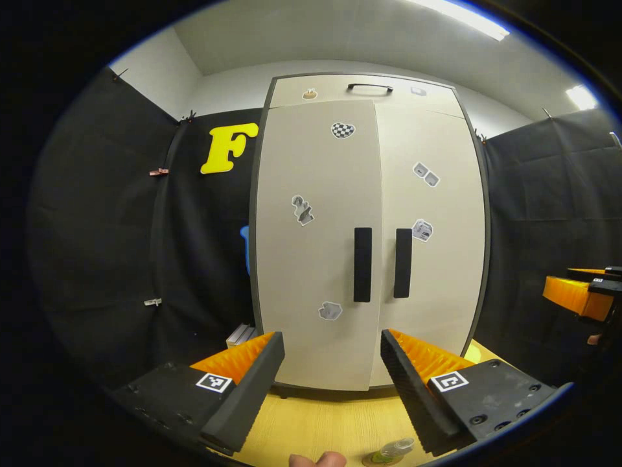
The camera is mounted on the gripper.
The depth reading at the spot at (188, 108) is 95 cm.
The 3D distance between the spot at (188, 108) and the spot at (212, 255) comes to 111 cm.
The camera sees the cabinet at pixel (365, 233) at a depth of 31 cm.
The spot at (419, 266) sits 34 cm from the camera.
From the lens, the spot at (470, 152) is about 33 cm away.
